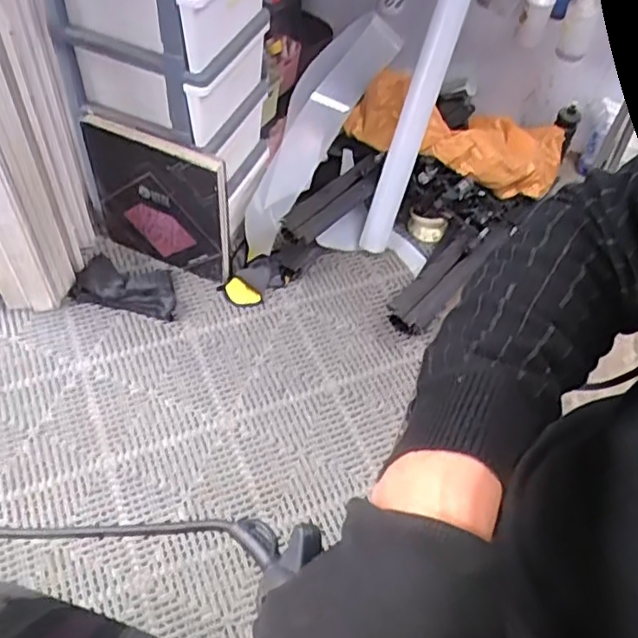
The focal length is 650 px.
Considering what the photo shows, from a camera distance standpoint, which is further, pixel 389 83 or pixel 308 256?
pixel 308 256

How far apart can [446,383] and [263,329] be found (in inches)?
57.08

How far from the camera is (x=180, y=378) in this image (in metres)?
1.65

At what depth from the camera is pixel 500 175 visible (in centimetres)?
167.9

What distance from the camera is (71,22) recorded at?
1269 mm

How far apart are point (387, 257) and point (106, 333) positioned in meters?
0.79

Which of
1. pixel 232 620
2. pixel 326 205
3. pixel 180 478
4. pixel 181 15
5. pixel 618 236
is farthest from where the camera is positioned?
pixel 326 205

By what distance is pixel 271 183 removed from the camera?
1.73 meters

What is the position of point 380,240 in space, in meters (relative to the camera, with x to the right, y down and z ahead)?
(0.165, -0.212, 1.750)

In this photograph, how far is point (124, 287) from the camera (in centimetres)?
176.4

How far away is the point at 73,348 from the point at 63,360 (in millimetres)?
43

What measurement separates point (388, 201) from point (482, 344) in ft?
4.64

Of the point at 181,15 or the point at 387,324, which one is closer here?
the point at 181,15

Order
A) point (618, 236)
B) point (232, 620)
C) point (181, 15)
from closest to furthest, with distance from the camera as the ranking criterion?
point (618, 236), point (181, 15), point (232, 620)

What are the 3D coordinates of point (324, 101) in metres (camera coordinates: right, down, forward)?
(0.015, -0.569, 1.700)

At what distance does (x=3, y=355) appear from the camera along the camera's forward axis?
1.64 m

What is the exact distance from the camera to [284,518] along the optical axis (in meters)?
1.47

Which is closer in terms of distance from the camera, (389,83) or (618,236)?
(618,236)

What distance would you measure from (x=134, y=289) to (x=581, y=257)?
1.56 meters

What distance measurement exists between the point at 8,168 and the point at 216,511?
91.8 centimetres

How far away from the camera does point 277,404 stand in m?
1.60

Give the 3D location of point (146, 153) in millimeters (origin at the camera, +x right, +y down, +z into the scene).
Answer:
(-422, -403, 1585)

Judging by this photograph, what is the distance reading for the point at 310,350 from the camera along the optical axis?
1.69 meters
